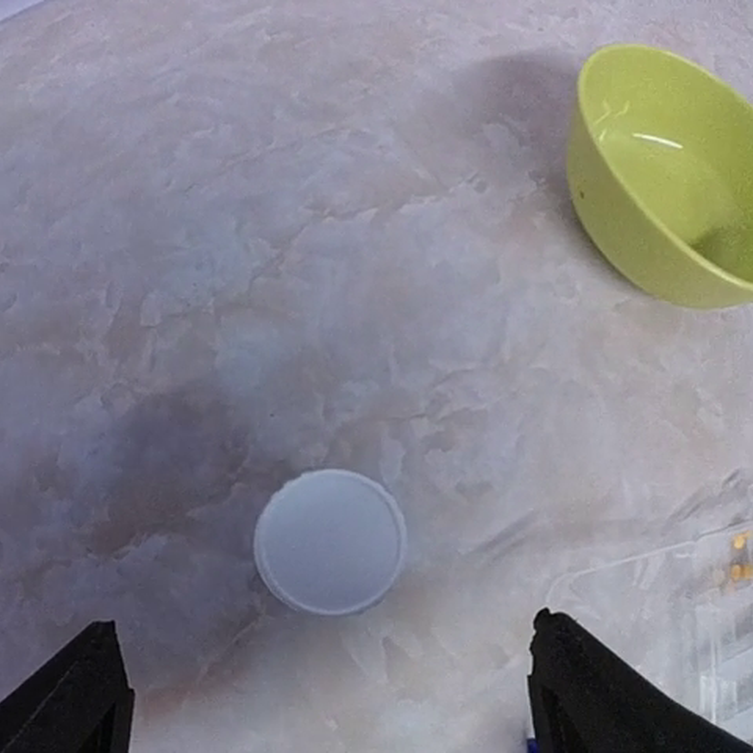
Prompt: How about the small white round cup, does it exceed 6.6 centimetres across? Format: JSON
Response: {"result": false}

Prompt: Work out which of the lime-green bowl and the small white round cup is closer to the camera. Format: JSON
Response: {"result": "small white round cup"}

